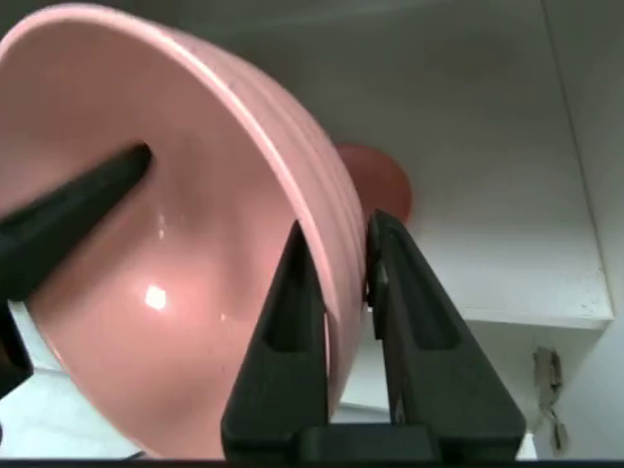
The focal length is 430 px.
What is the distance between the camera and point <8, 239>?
12.9 centimeters from the camera.
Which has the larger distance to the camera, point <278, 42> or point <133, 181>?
The farther one is point <278, 42>.
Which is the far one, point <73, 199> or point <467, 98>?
That would be point <467, 98>.
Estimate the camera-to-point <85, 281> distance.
That's 16.4 centimeters.
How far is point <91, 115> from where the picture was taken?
Around 14.0 centimeters.
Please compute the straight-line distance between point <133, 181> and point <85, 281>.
Best guess: 5.0 centimeters.
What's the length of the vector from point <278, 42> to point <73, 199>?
Somewhere around 51.9 centimeters.
